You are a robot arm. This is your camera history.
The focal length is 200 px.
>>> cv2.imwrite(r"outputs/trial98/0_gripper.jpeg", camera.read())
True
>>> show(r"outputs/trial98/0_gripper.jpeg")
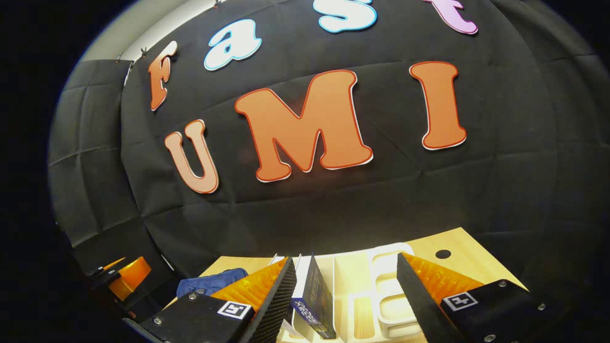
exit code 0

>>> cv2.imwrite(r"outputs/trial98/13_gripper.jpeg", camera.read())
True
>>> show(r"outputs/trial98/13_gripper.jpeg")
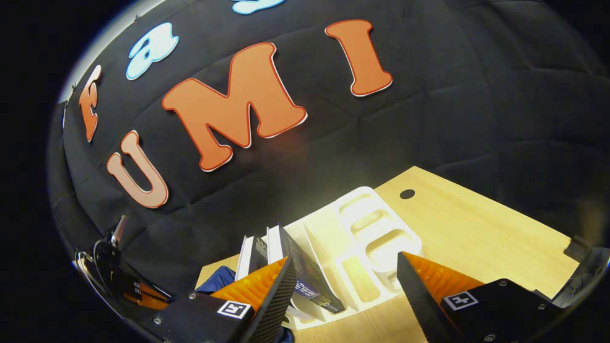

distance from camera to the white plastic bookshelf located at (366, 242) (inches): 13.3
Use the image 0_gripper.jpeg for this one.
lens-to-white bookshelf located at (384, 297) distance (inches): 11.1
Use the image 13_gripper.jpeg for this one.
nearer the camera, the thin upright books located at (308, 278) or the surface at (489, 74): thin upright books located at (308, 278)
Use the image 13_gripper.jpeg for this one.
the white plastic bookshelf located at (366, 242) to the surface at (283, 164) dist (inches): 14.7
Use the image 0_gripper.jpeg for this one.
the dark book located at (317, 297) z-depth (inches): 12.8
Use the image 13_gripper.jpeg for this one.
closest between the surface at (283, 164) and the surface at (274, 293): surface at (274, 293)
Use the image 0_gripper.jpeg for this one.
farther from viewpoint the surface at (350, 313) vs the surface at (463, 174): surface at (463, 174)
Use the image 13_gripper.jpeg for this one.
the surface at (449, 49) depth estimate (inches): 18.7
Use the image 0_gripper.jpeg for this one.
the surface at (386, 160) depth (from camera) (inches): 21.3
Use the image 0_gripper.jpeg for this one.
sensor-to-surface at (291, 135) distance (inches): 22.4
